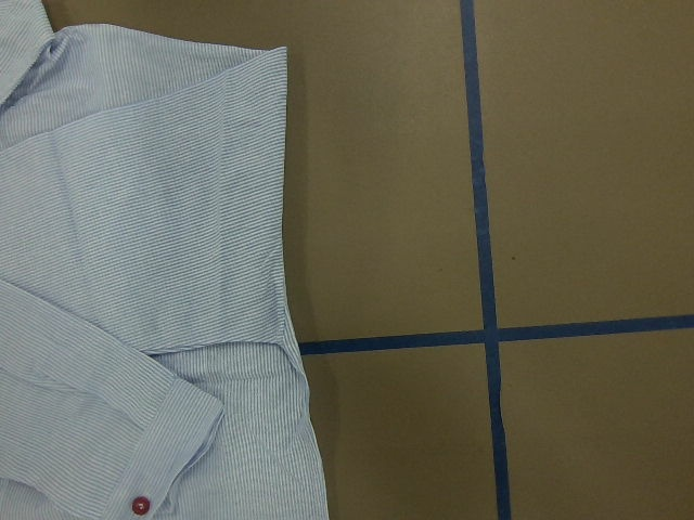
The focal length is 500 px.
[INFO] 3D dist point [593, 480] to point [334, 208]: 279 millimetres
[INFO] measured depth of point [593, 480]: 370 millimetres
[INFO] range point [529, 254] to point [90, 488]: 381 millimetres
